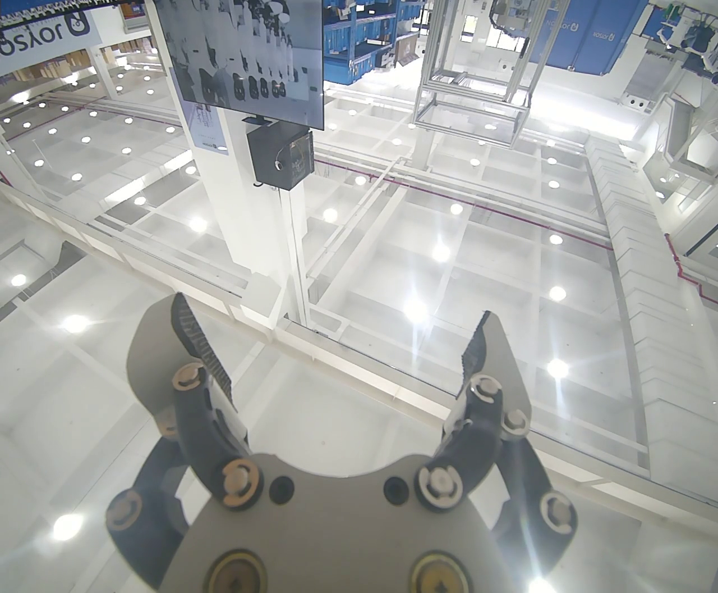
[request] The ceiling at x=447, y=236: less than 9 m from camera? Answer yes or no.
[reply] yes
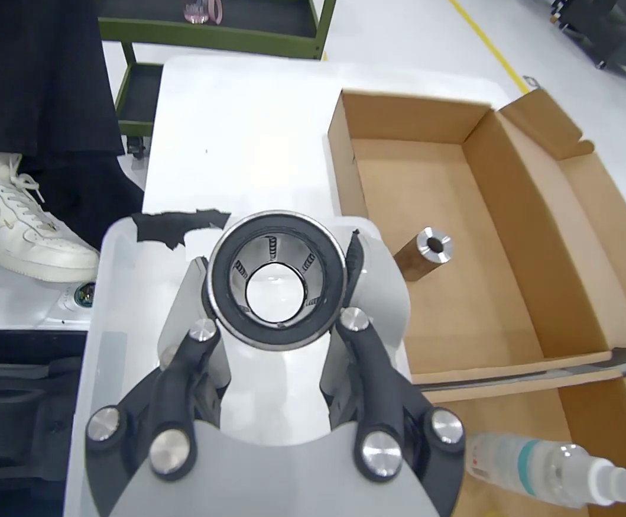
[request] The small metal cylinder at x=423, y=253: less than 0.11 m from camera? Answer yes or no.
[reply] no
